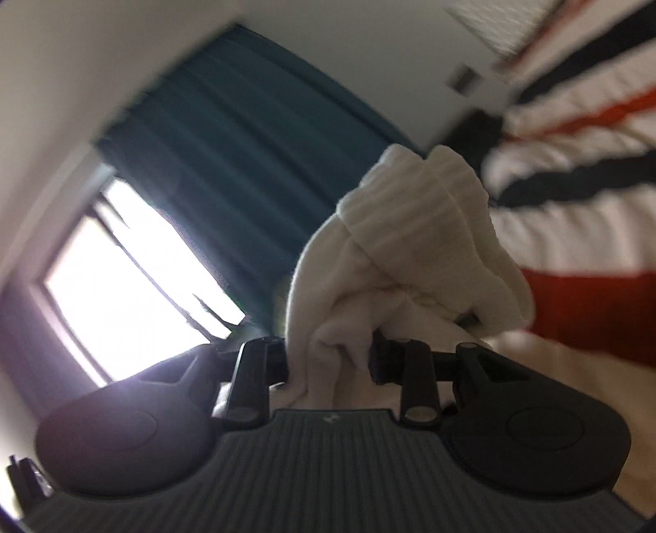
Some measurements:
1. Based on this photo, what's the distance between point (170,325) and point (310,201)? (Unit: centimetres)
114.6cm.
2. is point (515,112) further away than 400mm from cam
Yes.
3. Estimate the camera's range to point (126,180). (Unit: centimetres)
152.4cm.
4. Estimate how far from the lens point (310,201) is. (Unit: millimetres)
1650mm.
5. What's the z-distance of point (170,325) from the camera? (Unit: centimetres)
166.3cm.
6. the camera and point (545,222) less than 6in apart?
No.
